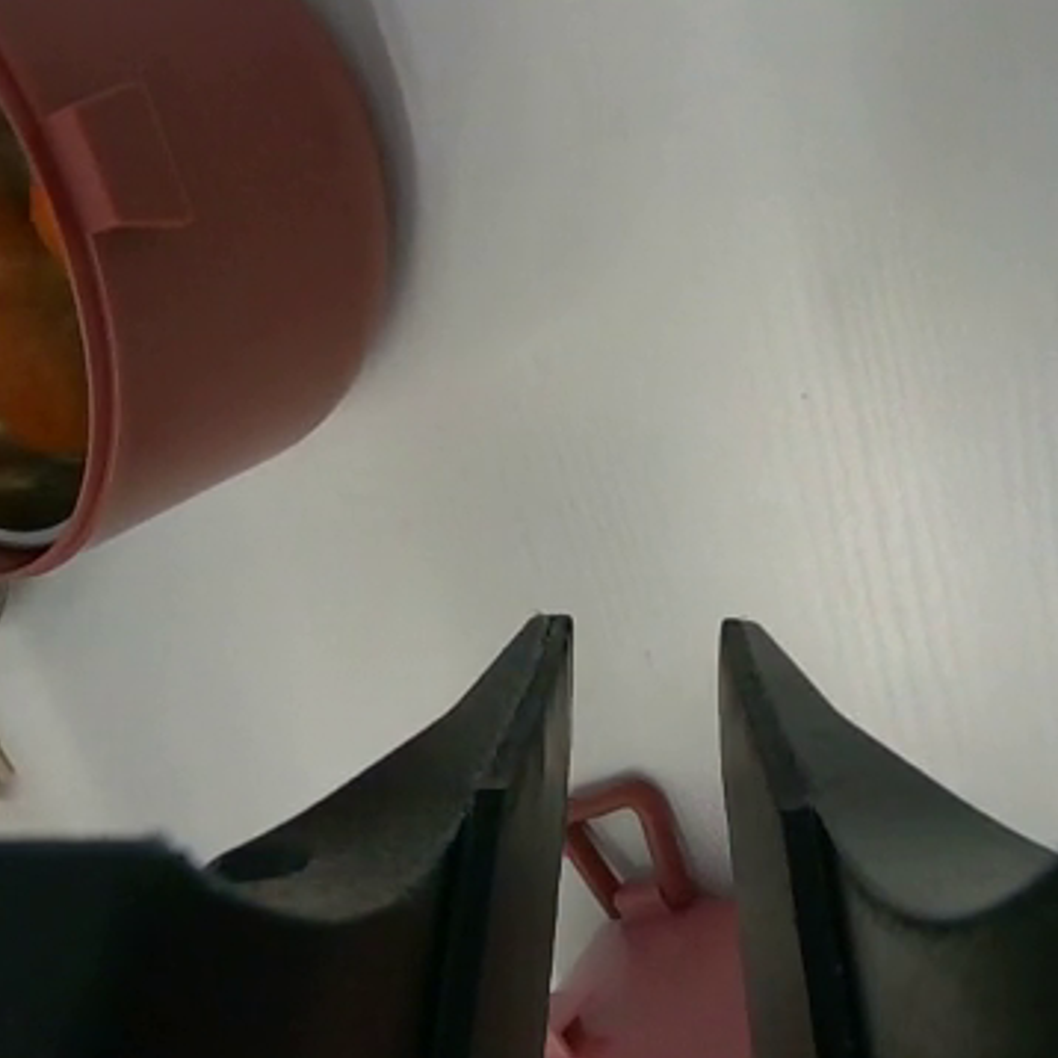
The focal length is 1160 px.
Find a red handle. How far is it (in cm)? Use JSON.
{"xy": [666, 888], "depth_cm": 31.4}
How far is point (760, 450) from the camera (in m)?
0.259
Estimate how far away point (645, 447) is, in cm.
27.4
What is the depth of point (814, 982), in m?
0.068
